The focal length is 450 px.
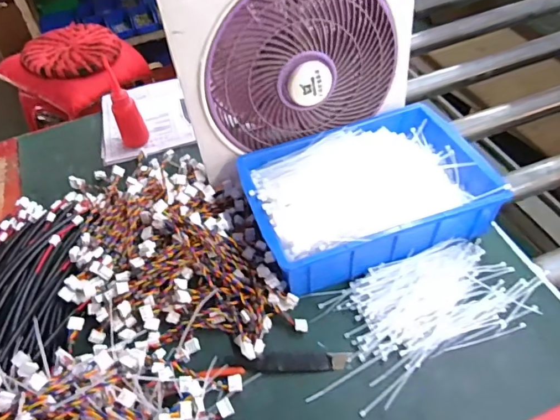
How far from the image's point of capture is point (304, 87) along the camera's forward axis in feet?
1.89

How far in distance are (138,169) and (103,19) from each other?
1.47m

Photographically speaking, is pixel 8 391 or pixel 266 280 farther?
pixel 266 280

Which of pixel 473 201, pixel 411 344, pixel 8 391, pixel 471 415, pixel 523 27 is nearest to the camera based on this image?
pixel 8 391

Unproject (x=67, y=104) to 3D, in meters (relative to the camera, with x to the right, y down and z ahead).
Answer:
(-0.644, -0.320, 1.308)

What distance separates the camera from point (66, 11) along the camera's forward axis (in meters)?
1.96

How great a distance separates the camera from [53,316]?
53.4 centimetres

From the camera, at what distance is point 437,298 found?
54.8cm

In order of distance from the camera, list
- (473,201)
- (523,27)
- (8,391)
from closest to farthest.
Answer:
(8,391) → (473,201) → (523,27)

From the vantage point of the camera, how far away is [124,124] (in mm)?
749

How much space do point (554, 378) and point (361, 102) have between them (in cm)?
40.1

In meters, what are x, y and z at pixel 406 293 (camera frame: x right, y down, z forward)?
(0.152, 0.100, 0.551)

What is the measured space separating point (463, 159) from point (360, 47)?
0.20m

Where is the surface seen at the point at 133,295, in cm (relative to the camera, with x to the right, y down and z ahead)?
(-18.8, 10.9, 55.6)

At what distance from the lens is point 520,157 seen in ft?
5.36

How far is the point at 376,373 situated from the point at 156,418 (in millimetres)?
240

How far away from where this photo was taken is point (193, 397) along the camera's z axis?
46.9cm

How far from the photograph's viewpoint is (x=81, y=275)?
56.5cm

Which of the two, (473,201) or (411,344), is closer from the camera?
(411,344)

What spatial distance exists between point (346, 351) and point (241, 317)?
0.13 meters

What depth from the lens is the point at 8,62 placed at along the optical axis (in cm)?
134.8

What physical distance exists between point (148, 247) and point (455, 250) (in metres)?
0.40

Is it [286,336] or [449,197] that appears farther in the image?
[449,197]
